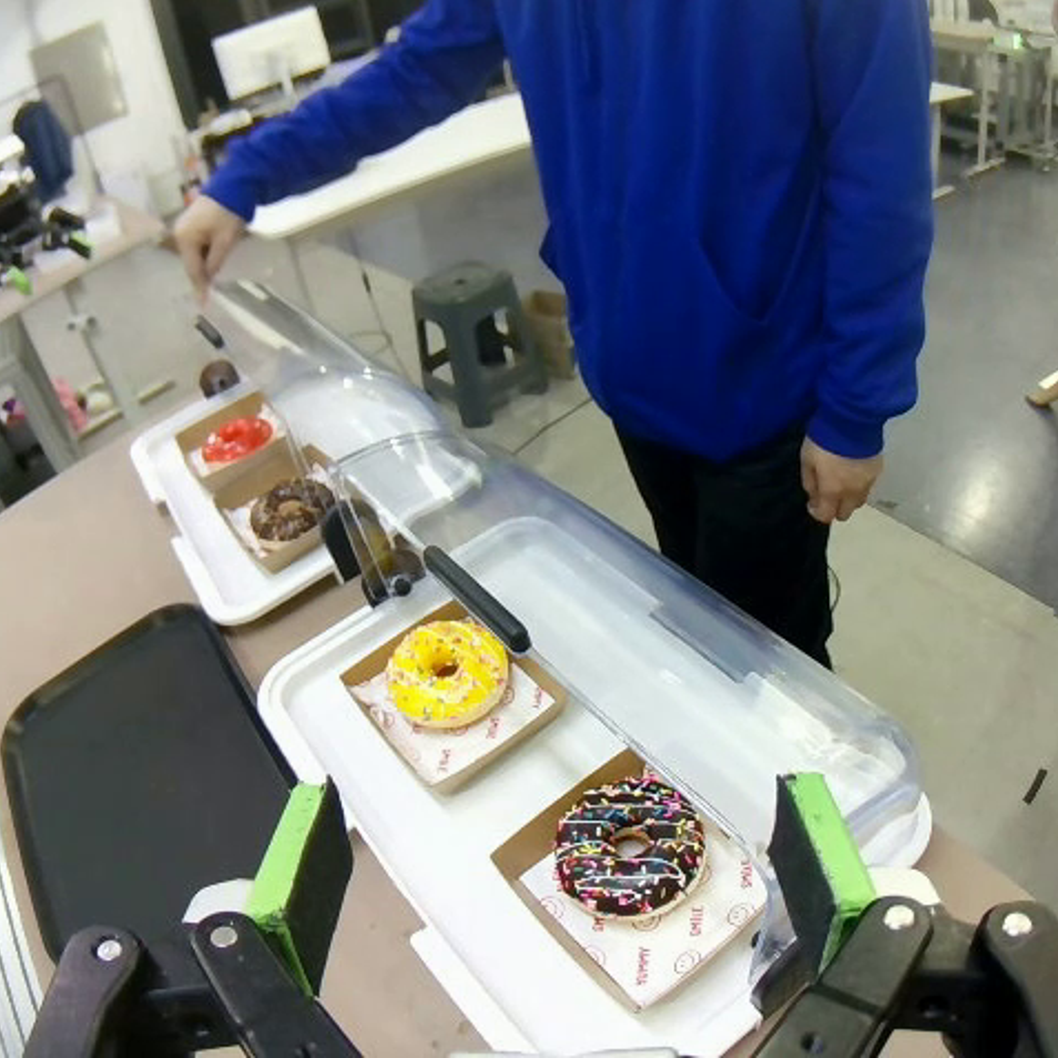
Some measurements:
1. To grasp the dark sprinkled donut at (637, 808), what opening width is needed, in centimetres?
9.2
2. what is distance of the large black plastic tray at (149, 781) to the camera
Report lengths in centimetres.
58.0
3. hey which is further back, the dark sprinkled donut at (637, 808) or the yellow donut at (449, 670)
yellow donut
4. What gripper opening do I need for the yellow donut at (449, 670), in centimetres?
9.5
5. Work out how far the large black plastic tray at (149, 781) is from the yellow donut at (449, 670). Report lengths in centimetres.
28.4
